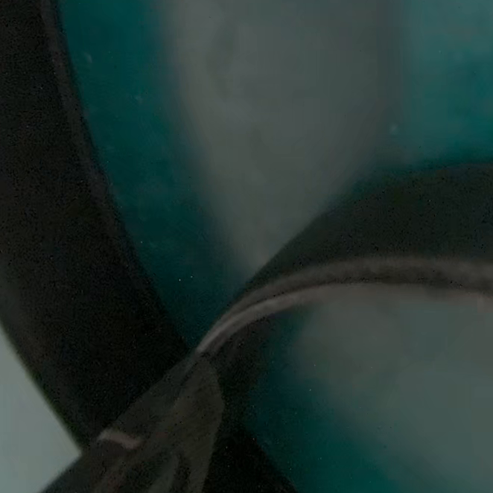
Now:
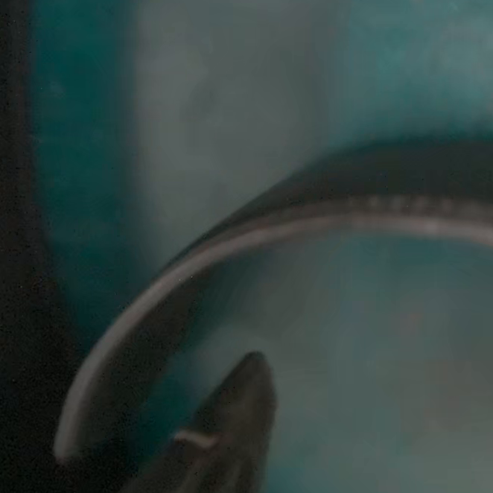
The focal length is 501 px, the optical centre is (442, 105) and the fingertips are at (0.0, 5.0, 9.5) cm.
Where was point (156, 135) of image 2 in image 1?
[195, 87]
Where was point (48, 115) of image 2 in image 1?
[88, 83]
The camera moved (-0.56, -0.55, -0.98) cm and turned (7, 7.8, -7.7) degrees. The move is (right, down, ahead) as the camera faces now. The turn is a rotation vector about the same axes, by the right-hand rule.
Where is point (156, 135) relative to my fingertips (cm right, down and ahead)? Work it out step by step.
Match in image 1: (195, 87)
Lens distortion: small
With the camera's turn undone = (195, 87) rotated by (-7, -7.8, 7.7) degrees = (105, 109)
Shift in x = 105 − 156 = -51 px
Pixels from centre = 105 − 442 = -337 px
Depth = (focal length × move right − pixels from centre × move ahead) ÷ shift = (501 × (-0.56) − (-337) × (-0.98)) ÷ (-51) = (-280.56 − 330.26) ÷ (-51) = -610.82 ÷ (-51) = 12.0 cm
Right of the camera = (x − centre x) × depth ÷ focal length = (156 − 442) × 12.0 ÷ 501 = -6.9 cm
Down from the camera = (y − centre y) × depth ÷ focal length = (135 − 105) × 12.0 ÷ 501 = 0.7 cm
From the fingertips = (right, down, depth) − fingertips = (-6.9, 0.7, 12.0) − (0.0, 5.0, 9.5) = (-6.9, -4.3, 2.5) cm
Between the fingers? no
